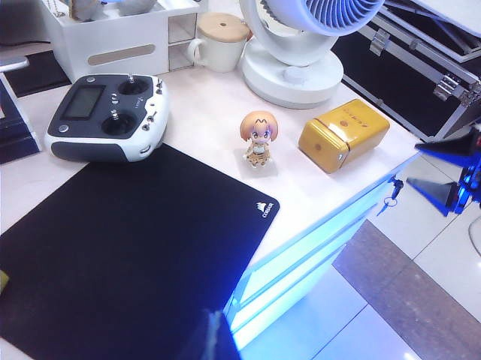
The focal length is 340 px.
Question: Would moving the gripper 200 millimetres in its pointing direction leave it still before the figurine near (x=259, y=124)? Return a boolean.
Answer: True

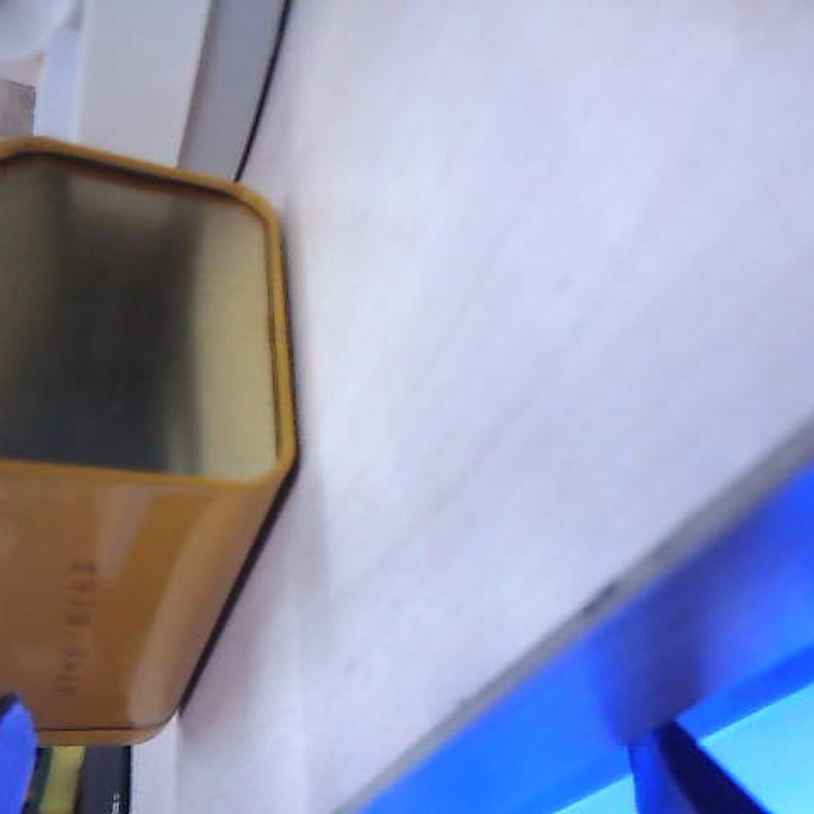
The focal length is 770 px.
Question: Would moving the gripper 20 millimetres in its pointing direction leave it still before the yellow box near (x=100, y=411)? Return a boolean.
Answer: True

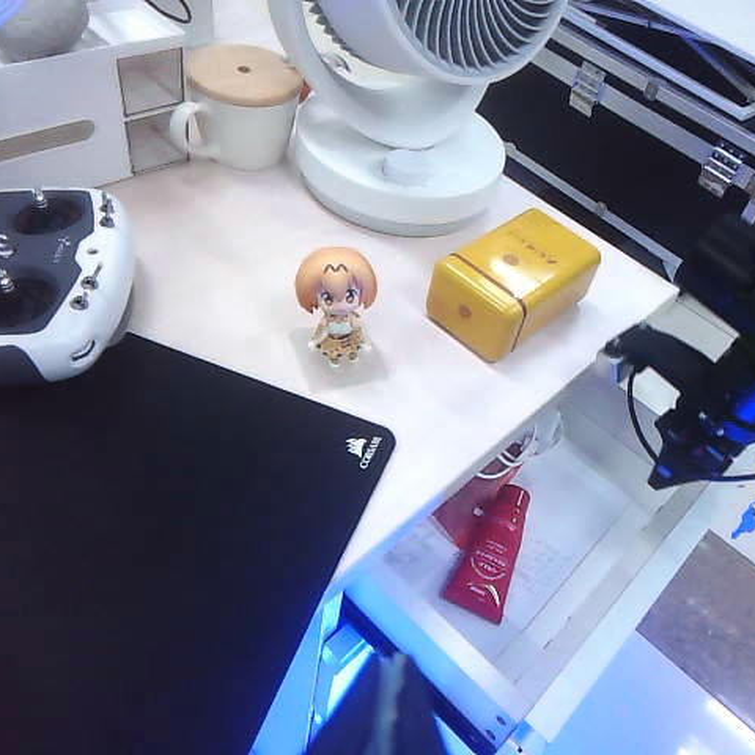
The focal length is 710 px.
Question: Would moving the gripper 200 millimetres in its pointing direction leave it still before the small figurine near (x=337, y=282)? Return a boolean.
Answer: True

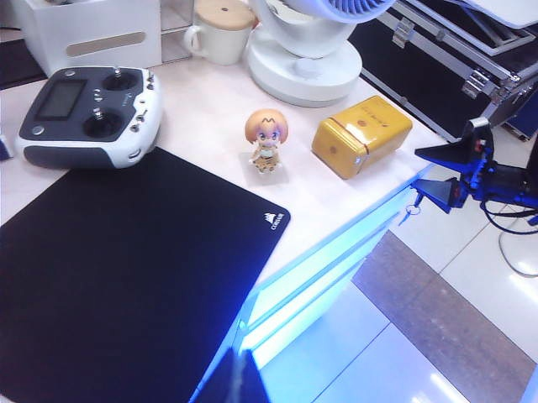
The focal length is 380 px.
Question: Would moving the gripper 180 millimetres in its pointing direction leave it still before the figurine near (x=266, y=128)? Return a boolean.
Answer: True

